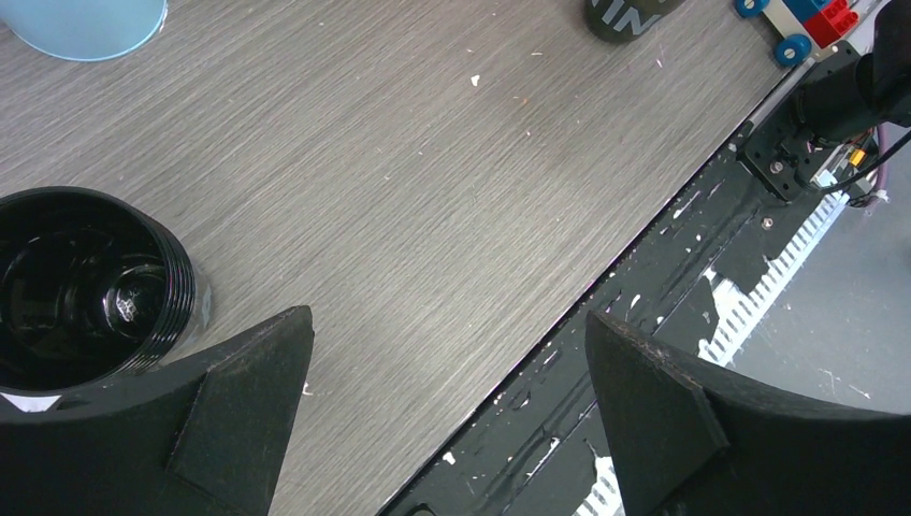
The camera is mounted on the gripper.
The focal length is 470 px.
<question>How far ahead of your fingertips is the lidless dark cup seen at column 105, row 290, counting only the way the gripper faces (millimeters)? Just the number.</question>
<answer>80</answer>
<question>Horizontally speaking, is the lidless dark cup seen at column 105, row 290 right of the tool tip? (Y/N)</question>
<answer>N</answer>
